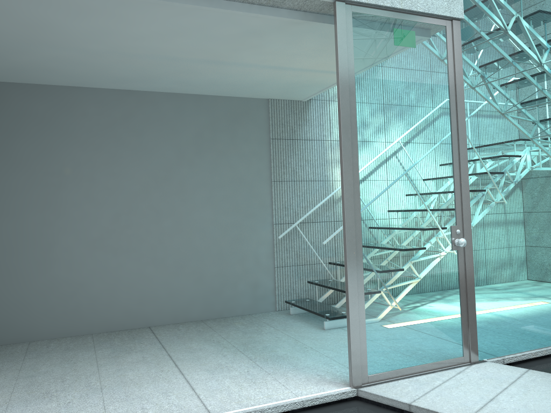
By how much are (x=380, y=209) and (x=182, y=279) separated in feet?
7.10

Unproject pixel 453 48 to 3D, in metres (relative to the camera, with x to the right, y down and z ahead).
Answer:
(1.07, -0.85, 2.86)

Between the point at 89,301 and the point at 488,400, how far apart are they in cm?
296

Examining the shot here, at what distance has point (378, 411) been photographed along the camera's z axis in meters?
2.31

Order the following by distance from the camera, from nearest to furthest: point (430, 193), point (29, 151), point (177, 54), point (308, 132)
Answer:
point (430, 193), point (177, 54), point (29, 151), point (308, 132)

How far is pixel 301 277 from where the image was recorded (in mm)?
4555

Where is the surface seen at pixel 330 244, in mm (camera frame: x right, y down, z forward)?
(539, 537, 4705)

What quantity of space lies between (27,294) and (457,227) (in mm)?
3148

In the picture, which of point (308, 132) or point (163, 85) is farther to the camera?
point (308, 132)

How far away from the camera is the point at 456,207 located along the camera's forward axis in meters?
2.80

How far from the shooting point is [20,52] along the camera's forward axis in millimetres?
3059

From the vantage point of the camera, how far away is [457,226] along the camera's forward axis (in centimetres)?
280

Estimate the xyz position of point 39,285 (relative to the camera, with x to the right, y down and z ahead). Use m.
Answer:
(-1.83, 0.74, 3.69)

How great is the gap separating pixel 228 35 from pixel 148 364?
2.09 meters

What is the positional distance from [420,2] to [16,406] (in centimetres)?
306

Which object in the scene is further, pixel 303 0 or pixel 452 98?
pixel 452 98

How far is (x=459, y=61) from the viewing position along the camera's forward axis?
2.87 meters

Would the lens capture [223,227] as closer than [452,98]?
No

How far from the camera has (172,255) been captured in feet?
13.5

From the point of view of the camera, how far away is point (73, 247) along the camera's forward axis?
3.80 m

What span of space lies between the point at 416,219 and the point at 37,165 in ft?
9.45

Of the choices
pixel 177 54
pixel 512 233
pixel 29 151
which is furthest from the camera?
pixel 29 151

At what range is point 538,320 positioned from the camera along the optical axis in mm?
3015
